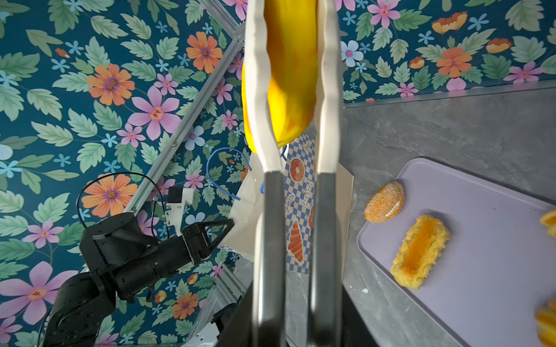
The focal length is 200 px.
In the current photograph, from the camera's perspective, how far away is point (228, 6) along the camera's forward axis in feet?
2.164

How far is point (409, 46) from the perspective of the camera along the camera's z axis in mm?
483

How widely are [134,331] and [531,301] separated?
97.9 centimetres

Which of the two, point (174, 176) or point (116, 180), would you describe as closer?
point (116, 180)

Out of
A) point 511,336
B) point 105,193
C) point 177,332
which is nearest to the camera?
point 511,336

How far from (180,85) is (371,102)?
0.647m

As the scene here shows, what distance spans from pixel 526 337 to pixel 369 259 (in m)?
0.252

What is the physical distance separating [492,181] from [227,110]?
785 mm

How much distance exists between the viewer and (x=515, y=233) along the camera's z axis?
0.326 meters

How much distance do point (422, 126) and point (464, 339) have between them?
0.440 m

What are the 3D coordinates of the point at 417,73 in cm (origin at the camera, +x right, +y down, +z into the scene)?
(39.3, -26.4, 53.3)

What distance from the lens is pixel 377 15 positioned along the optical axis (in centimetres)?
45.7

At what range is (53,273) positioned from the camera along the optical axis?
22.64 inches

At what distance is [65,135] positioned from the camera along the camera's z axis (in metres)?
0.543

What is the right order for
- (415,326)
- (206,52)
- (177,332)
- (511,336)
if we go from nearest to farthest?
1. (511,336)
2. (415,326)
3. (206,52)
4. (177,332)

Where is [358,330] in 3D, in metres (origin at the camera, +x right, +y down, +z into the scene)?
(0.024, 0.045, 0.061)

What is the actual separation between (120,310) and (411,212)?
867 mm

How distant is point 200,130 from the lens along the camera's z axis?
0.740 metres

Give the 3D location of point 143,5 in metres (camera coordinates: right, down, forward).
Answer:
(-0.369, -0.435, 0.582)

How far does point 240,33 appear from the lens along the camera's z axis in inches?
28.07

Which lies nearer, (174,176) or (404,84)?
(404,84)

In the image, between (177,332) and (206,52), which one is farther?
(177,332)

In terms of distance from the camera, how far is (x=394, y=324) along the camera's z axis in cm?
40.0
